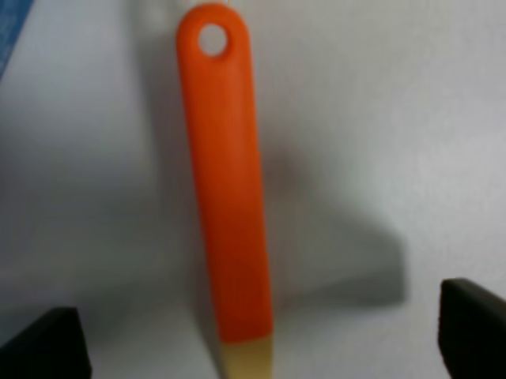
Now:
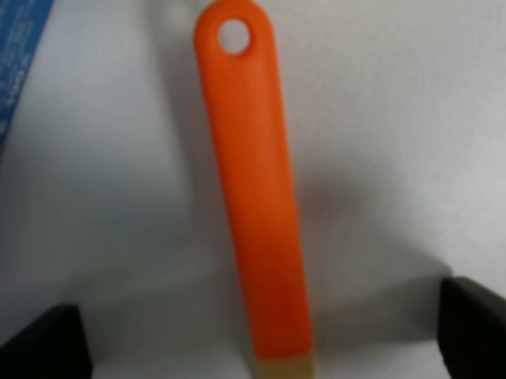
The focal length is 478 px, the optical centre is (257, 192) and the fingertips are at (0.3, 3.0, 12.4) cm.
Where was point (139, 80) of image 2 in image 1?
[116, 74]
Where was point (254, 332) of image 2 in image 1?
[221, 317]
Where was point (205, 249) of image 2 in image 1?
[174, 241]
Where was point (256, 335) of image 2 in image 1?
[223, 320]
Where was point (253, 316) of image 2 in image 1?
[221, 302]
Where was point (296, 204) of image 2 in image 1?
[265, 195]
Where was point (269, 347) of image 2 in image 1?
[235, 331]
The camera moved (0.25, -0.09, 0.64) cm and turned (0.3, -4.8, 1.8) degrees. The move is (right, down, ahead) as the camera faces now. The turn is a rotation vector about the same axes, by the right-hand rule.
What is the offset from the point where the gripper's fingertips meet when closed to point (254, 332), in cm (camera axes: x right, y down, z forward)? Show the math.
In image 1: (221, 317)
Lens distortion: small
Without the rotation = (221, 317) rotated by (-0.3, 4.8, -1.8) degrees = (265, 320)
Disparity in y = 320 - 332 = -12 px
Pixels from centre = 320 - 192 = 128 px
Depth = (focal length * move down - pixels from centre * move ahead) / disparity = (478 * (-0.09) - 128 * 0.64) / (-12) = (-43.02 - 81.92) / (-12) = -124.94 / (-12) = 10.4 cm
Right of the camera = (x - centre x) * depth / focal length = (254 - 257) * 10.4 / 478 = -0.1 cm
Down from the camera = (y - centre y) * depth / focal length = (332 - 192) * 10.4 / 478 = 3.0 cm
Offset = (right, down, depth) - fingertips = (-0.1, 3.0, 10.4) - (0.3, 3.0, 12.4) = (-0.4, 0.0, -2.0) cm
Would closing now pinch that exact spot? yes
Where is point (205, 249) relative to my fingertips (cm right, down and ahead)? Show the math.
In image 1: (174, 241)
Lens distortion: small, but the point shifts too little to triangulate reliably
Depth: about 11.6 cm
Right of the camera = (x - centre x) * depth / focal length = (205 - 257) * 11.6 / 478 = -1.3 cm
Down from the camera = (y - centre y) * depth / focal length = (249 - 192) * 11.6 / 478 = 1.4 cm
Offset = (right, down, depth) - fingertips = (-1.3, 1.4, 11.6) - (0.3, 3.0, 12.4) = (-1.6, -1.6, -0.8) cm
Would closing now pinch that exact spot? maybe
